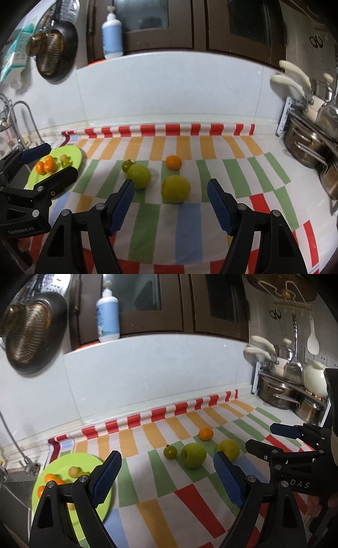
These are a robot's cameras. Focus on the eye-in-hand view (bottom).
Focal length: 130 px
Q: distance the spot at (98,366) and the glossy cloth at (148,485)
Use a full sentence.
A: The estimated distance from the glossy cloth at (148,485) to the spot at (98,366) is 292 mm.
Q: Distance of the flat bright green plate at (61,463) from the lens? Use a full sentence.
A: Measured from the camera, the flat bright green plate at (61,463) is 224 mm away.
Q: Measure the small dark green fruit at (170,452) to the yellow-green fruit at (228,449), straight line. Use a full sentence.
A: The direct distance between the small dark green fruit at (170,452) and the yellow-green fruit at (228,449) works out to 116 mm.
